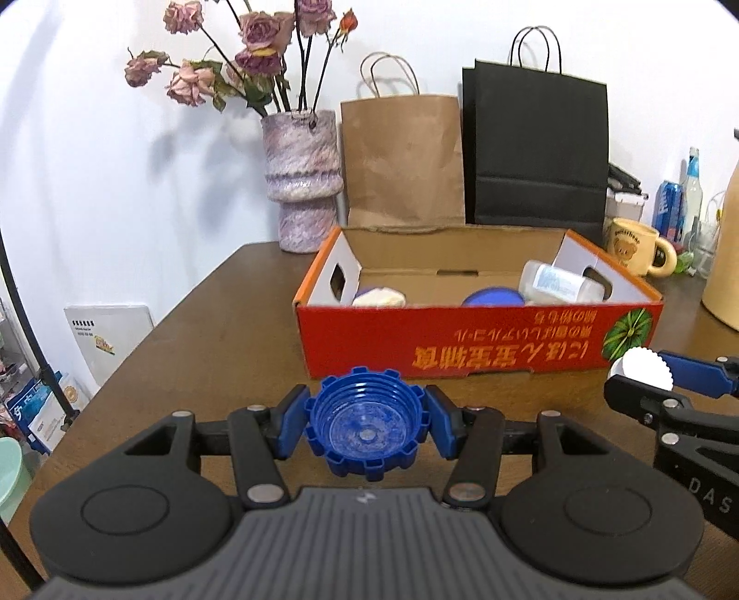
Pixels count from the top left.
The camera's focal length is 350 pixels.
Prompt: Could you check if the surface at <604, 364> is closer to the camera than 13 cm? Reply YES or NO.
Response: NO

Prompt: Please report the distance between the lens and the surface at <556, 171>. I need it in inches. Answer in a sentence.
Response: The surface at <556, 171> sits 19.1 in from the camera.

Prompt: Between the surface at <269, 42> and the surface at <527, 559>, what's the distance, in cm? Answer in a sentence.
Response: Between the surface at <269, 42> and the surface at <527, 559>, the distance is 52.1 cm.

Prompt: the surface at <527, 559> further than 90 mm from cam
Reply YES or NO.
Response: NO

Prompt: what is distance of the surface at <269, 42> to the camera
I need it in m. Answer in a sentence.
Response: Relative to the camera, the surface at <269, 42> sits at a depth of 0.343 m.

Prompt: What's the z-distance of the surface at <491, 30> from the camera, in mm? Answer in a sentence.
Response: The distance from the camera to the surface at <491, 30> is 464 mm.

